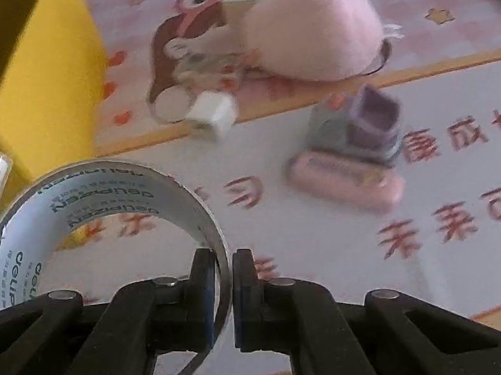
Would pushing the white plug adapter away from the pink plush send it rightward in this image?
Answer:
No.
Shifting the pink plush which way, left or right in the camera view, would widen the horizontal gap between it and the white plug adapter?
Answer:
Right.
